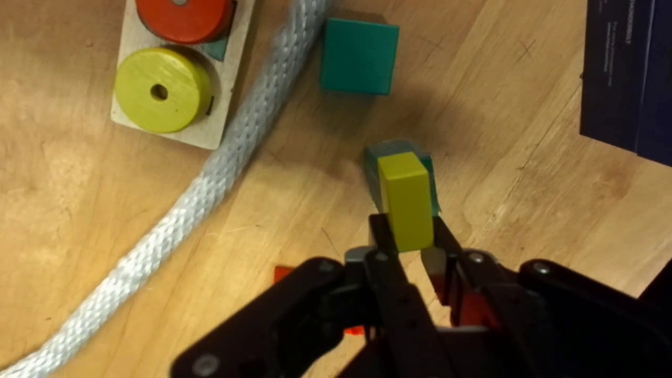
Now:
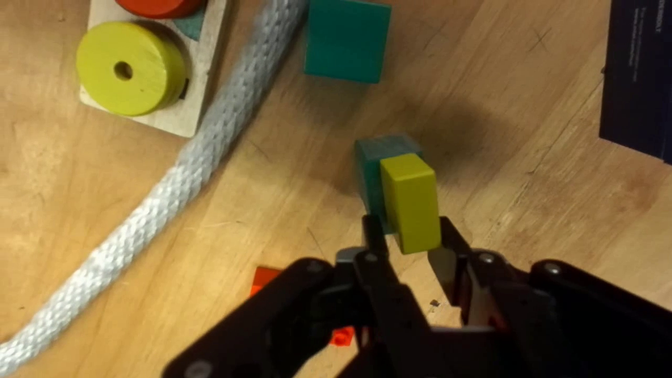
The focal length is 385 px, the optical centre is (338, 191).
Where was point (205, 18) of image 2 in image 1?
[229, 41]
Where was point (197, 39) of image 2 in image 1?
[222, 60]
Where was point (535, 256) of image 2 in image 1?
[527, 243]
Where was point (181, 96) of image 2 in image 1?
[207, 113]
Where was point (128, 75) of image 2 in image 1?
[163, 96]
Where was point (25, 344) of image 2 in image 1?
[55, 353]
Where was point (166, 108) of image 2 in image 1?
[193, 124]
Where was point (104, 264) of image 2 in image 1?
[133, 272]
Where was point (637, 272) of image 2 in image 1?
[615, 252]
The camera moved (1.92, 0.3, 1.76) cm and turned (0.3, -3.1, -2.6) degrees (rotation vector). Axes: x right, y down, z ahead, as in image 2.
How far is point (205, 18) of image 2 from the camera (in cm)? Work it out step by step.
Same point in image 1: (229, 41)
Lens distortion: small
Without the rotation = (229, 41) rotated by (-0.3, 3.1, 2.6) degrees = (258, 41)
Disparity in x = 258 - 205 = 53 px
Pixels from centre = 258 - 338 = -80 px
Depth = (focal length * move right - pixels from centre * move ahead) / disparity = (385 * 1.92 - (-80) * 1.76) / 53 = (739.2 - (-140.8)) / 53 = 880 / 53 = 16.6 cm
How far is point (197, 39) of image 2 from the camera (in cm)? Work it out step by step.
Same point in image 1: (222, 60)
Lens distortion: small
Without the rotation = (222, 60) rotated by (-0.3, 3.1, 2.6) degrees = (250, 60)
Disparity in x = 250 - 197 = 53 px
Pixels from centre = 250 - 338 = -88 px
Depth = (focal length * move right - pixels from centre * move ahead) / disparity = (385 * 1.92 - (-88) * 1.76) / 53 = (739.2 - (-154.88)) / 53 = 894.08 / 53 = 16.9 cm
